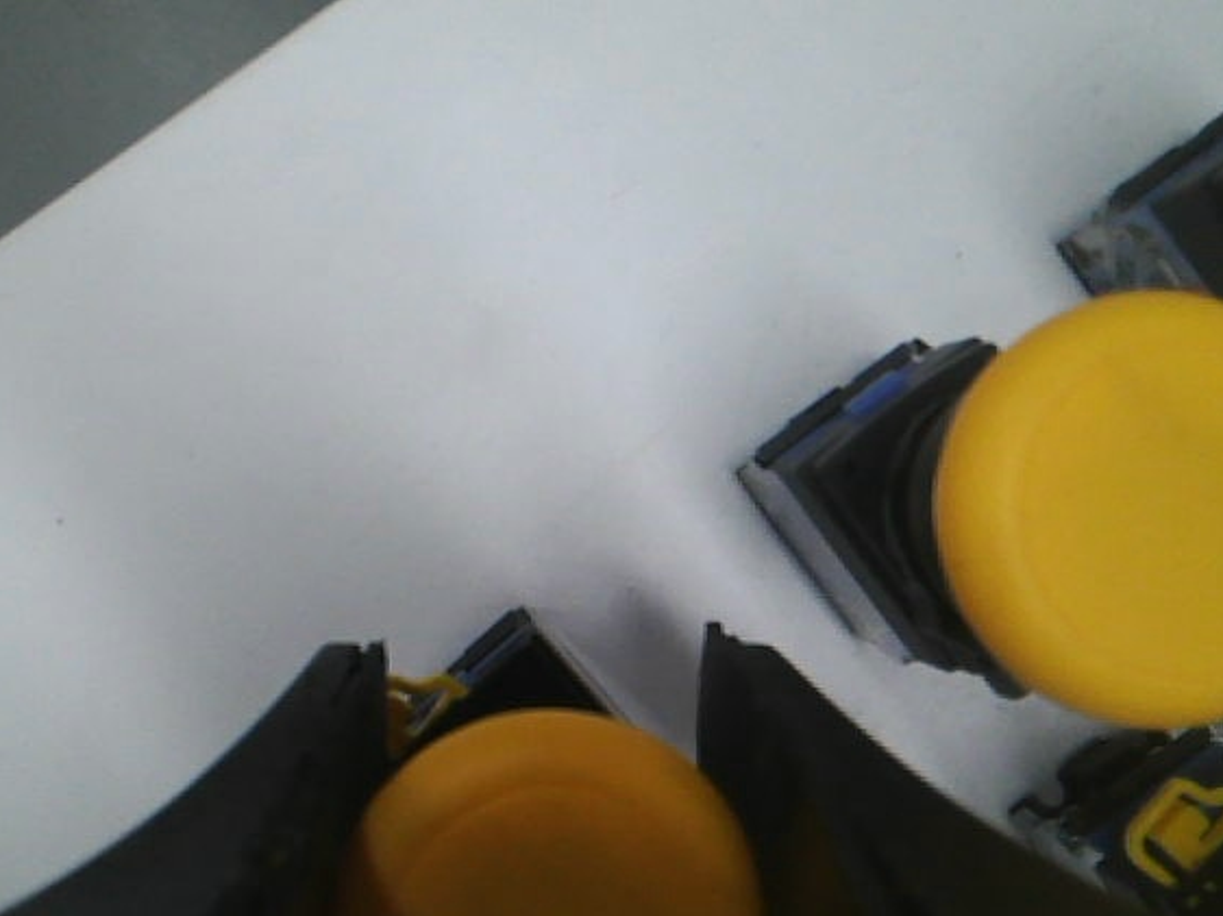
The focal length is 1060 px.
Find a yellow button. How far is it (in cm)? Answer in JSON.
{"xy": [1086, 464], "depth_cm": 9.1}
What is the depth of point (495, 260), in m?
0.17
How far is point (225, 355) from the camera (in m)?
0.16
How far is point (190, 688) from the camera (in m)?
0.16
